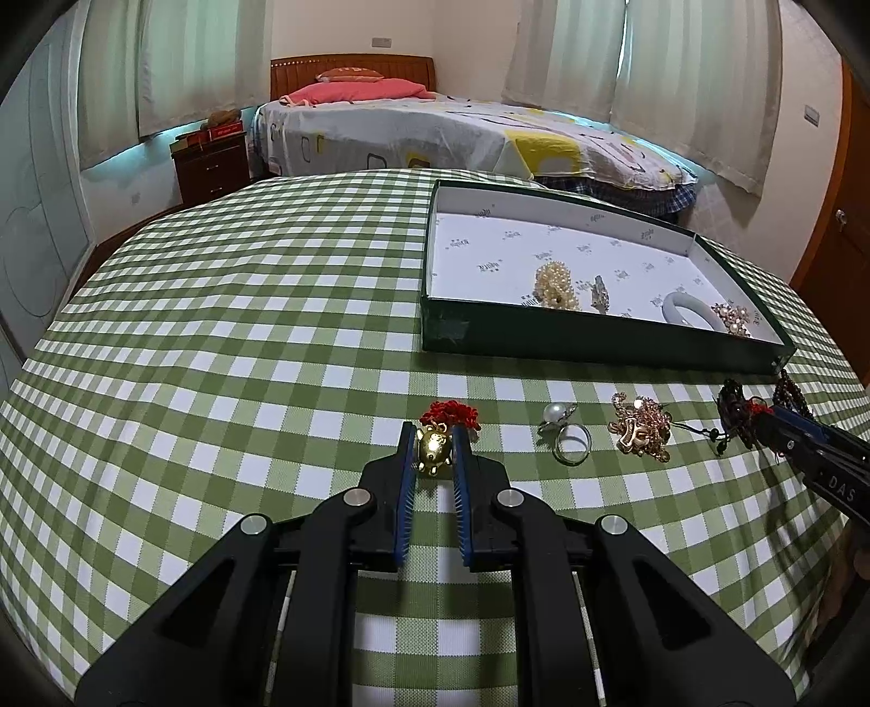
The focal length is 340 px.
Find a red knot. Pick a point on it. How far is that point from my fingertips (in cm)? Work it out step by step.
Where the fingertips would meet: pixel (434, 438), depth ≈ 13.1 cm
Red knot: pixel (450, 414), depth ≈ 14.5 cm
Forward = object depth - fingertip depth = 14.5 - 13.1 = 1.4 cm
Right of the fingertips ≈ 0.7 cm
Down from the fingertips ≈ -0.7 cm
Distance = sqrt(forward^2 + right^2 + down^2) = sqrt(1.4^2 + 0.7^2 + (-0.7)^2) = 1.7 cm
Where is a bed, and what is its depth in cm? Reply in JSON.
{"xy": [463, 131], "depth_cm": 53.4}
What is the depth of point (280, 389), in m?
0.157
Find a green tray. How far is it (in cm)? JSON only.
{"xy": [598, 351], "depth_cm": 17.7}
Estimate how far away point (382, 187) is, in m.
0.381
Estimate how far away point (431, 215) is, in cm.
24.5
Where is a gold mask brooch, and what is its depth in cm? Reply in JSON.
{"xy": [642, 430], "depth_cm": 14.6}
